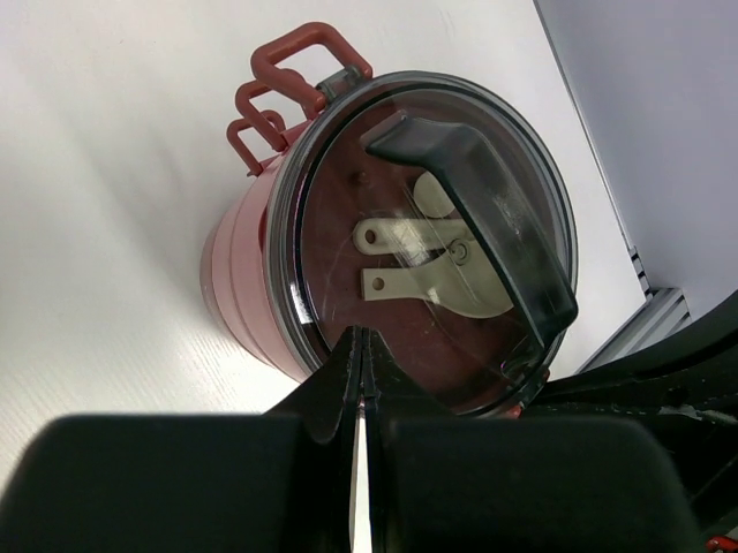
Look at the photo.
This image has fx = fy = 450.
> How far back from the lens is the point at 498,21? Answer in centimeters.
Roughly 52.1 cm
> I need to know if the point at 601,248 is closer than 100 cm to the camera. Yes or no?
Yes
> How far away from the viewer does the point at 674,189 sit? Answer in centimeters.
Roughly 60.1 cm
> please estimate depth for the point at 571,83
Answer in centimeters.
Roughly 59.9 cm
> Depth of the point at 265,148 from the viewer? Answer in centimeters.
Roughly 39.2 cm
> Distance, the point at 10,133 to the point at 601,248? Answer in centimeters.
Roughly 63.3 cm
